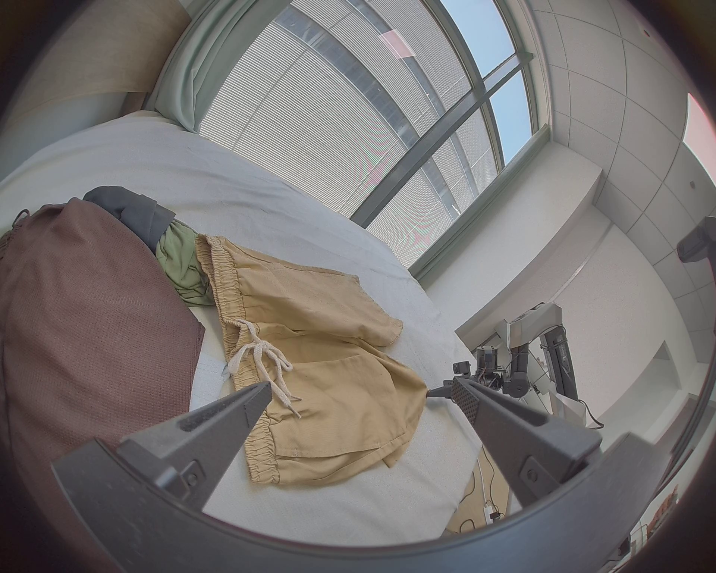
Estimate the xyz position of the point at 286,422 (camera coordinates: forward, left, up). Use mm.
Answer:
(182, 81, -151)

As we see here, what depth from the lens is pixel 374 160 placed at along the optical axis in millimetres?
1277

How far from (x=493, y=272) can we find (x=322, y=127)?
200.9 centimetres

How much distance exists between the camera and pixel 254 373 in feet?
0.644

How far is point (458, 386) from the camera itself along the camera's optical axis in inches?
3.39

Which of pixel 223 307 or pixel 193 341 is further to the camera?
pixel 223 307

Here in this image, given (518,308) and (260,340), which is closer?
(260,340)

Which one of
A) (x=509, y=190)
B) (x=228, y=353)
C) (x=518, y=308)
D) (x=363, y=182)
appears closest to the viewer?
(x=228, y=353)

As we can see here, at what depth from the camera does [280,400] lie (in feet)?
0.641

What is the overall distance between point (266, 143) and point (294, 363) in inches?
47.82

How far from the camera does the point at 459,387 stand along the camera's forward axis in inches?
3.33

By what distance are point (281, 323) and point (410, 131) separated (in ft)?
5.426

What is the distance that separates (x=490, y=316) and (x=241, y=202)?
9.049 ft

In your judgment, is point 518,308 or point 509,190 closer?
point 509,190

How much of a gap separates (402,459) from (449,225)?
2.338 meters

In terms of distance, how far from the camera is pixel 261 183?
0.676 m

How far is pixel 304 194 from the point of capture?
104.6cm

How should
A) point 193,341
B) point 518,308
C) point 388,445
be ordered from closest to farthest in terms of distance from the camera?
point 193,341 → point 388,445 → point 518,308

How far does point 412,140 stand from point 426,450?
1.792 meters

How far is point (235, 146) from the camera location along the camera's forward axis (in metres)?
0.807

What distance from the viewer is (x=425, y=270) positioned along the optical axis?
217.8cm

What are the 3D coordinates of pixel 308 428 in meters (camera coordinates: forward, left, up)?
(0.192, 0.059, -0.166)

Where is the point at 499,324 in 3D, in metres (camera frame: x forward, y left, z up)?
(2.027, -1.742, -0.451)
